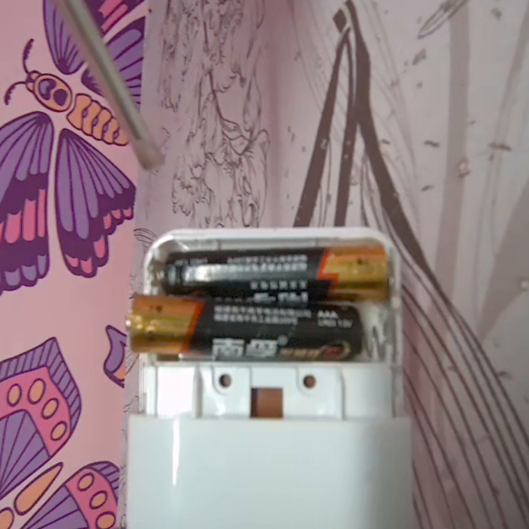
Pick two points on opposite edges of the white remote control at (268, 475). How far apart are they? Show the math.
Actual span ≈ 5.3 cm
Edges: (127, 475), (412, 475)
Apparent span = 412 - 127 = 285 px
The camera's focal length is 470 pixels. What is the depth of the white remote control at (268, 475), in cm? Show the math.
Depth = focal length * actual span / apparent span = 470 * 5.3 / 285 = 8.7 cm
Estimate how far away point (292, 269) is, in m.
0.090
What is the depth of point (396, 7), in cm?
13.7
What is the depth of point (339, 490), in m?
0.083
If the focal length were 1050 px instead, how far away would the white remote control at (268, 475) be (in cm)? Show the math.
Depth = focal length * actual span / apparent span = 1050 * 5.3 / 285 = 19.5 cm
